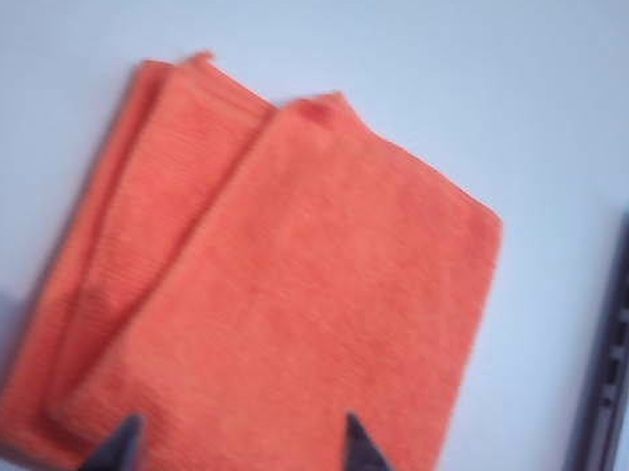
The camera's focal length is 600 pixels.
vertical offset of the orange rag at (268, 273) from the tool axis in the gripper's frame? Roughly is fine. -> 2 inches down
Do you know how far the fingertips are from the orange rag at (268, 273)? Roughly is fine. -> 5 inches
